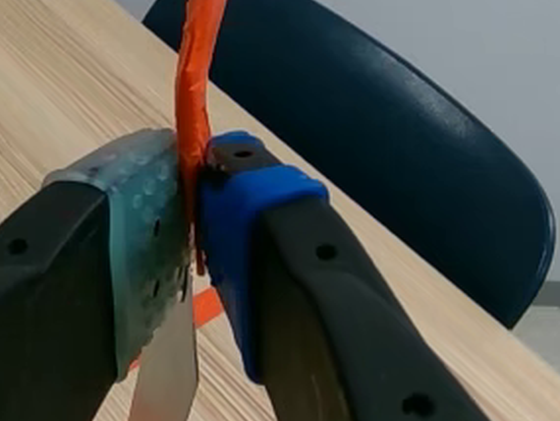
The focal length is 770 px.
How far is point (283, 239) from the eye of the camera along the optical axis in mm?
92

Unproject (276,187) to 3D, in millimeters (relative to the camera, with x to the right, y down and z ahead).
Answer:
(-1, -3, 102)

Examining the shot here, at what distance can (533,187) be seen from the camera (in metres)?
0.61

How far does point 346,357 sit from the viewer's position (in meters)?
0.07

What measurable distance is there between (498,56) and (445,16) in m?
0.13

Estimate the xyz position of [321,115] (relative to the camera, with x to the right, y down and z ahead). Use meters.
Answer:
(0.036, -0.085, 0.682)

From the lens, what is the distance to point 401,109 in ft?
2.17

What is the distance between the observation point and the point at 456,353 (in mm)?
552

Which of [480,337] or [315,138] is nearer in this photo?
[480,337]

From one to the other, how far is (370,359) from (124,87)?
59.6 centimetres

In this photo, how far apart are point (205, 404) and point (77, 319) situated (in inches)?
14.74

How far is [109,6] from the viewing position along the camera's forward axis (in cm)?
72.1

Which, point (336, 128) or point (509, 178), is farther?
point (336, 128)

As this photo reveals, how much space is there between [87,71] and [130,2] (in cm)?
41.1

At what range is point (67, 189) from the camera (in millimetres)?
99

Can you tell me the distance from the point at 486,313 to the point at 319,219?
0.52m

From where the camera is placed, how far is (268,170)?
10.8cm

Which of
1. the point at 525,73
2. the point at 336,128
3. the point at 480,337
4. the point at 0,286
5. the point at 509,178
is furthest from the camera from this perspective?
the point at 525,73

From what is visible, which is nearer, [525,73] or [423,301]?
[423,301]

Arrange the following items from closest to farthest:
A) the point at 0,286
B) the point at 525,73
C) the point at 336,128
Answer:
1. the point at 0,286
2. the point at 336,128
3. the point at 525,73

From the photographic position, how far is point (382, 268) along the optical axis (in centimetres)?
59.0

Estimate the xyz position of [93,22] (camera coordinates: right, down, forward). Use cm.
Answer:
(-17.1, -17.2, 69.2)

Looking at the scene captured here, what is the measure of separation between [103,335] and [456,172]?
0.56 m
